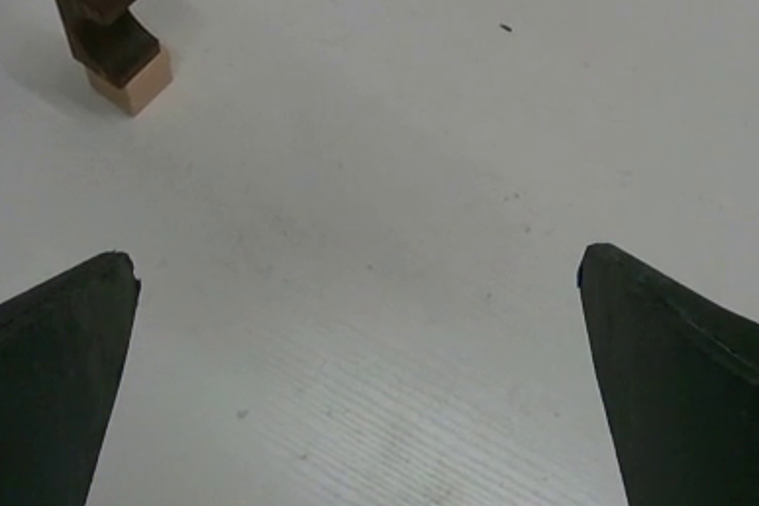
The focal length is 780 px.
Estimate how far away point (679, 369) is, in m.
0.100
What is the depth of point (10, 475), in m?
0.099
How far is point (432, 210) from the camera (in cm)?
39.8
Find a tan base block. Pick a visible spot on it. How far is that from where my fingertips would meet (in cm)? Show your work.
Where the fingertips would meet: at (357, 264), depth ≈ 14.9 cm
Tan base block: at (151, 81), depth ≈ 38.5 cm
Ahead = object depth − fingertip depth = 38.5 − 14.9 = 23.6 cm
Right of the fingertips ≈ -11.0 cm
Down from the fingertips ≈ -6.0 cm
Total distance = √(ahead² + right² + down²) = √(23.6² + (-11.0)² + (-6.0)²) = 26.7 cm
